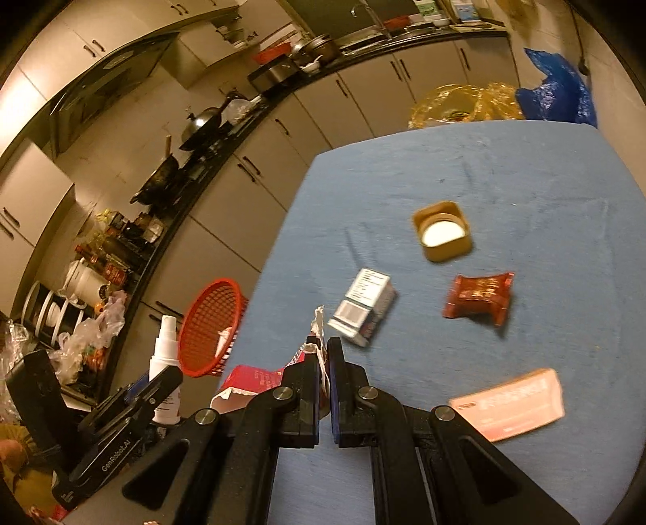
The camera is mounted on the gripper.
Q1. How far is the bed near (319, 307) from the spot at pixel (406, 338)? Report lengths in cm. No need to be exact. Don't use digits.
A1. no bed visible

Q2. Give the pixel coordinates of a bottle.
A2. (166, 355)

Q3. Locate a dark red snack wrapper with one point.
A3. (479, 297)

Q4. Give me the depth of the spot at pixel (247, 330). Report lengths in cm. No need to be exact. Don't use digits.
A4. thirty-seven centimetres

